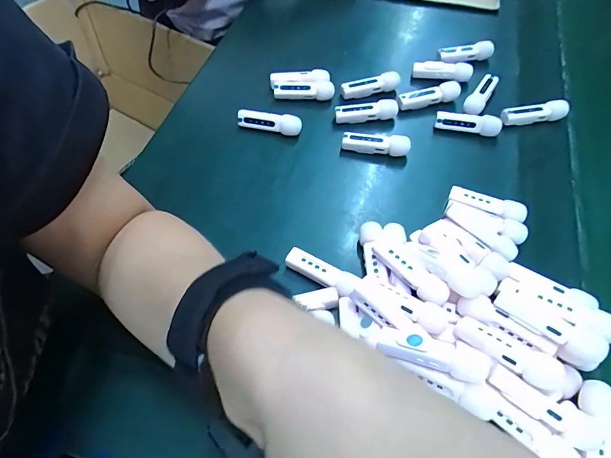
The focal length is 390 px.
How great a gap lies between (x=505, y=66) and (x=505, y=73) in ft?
0.042

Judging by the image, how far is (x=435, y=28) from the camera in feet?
1.710

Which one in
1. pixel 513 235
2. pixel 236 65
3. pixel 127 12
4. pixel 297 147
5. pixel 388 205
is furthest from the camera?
pixel 127 12

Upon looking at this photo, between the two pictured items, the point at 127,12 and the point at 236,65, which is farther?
the point at 127,12

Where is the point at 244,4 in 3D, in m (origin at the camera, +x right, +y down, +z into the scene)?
(-0.104, -0.381, 0.660)

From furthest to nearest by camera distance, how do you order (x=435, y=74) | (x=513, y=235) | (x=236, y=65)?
(x=236, y=65), (x=435, y=74), (x=513, y=235)

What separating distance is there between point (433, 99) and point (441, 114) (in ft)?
0.092

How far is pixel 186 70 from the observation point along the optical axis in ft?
2.276

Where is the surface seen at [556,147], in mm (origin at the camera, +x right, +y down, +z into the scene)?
(256, -83, 397)

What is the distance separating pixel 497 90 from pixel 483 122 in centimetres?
6.2

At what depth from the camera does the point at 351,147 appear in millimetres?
381

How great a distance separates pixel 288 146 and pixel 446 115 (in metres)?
0.162

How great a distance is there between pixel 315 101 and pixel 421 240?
0.686 feet

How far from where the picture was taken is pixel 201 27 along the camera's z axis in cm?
70.5

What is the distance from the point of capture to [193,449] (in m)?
0.248

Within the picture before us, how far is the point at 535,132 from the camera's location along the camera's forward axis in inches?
15.93

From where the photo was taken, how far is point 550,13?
0.519 meters

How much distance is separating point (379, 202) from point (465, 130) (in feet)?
0.415

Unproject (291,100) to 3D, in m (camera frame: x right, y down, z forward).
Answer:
(-0.015, -0.141, 0.427)

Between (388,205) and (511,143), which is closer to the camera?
(388,205)

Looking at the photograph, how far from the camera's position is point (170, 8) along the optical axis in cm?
71.4

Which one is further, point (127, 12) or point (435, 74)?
point (127, 12)

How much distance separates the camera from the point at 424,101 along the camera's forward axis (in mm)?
413
